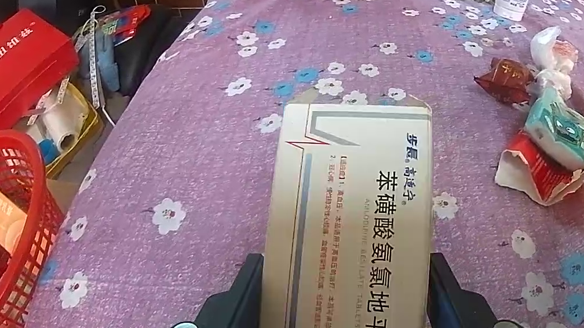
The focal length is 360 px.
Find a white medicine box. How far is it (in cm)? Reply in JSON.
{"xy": [349, 276], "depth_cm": 10.1}
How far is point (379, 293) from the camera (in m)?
0.098
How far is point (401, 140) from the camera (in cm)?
11.2
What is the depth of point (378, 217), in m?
0.105
